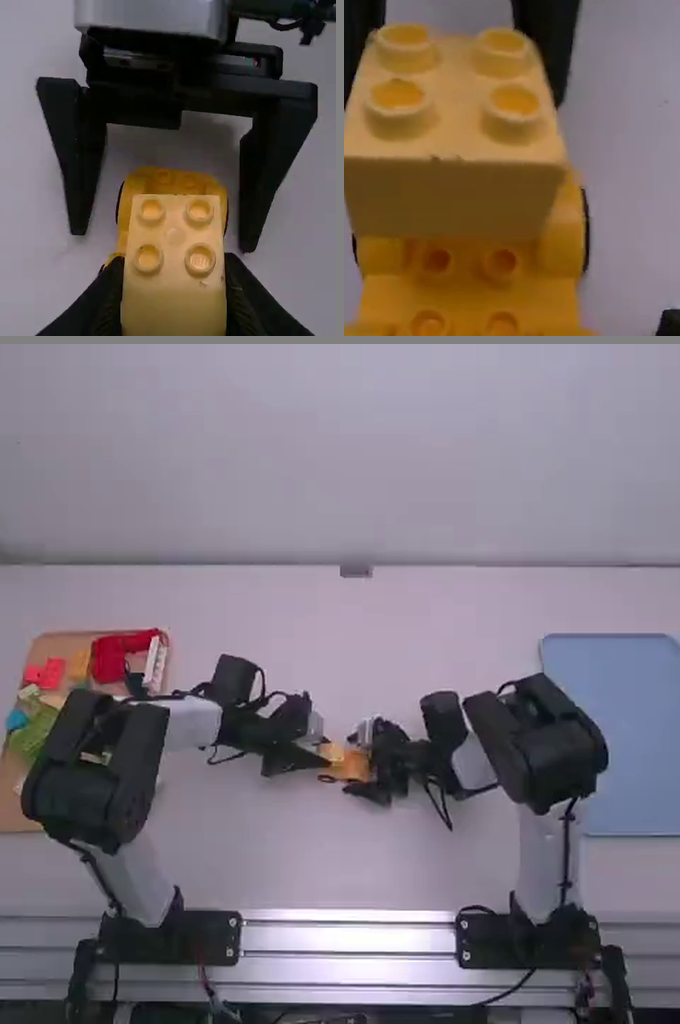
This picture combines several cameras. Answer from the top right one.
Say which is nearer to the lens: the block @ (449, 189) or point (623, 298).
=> the block @ (449, 189)
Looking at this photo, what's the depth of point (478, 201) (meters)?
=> I'd estimate 0.06 m.
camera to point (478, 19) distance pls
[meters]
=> Depth: 0.23 m.
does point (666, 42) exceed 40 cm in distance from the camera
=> no
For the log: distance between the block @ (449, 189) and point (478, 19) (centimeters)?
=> It comes to 19 cm.
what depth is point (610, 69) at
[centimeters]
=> Around 20 cm.
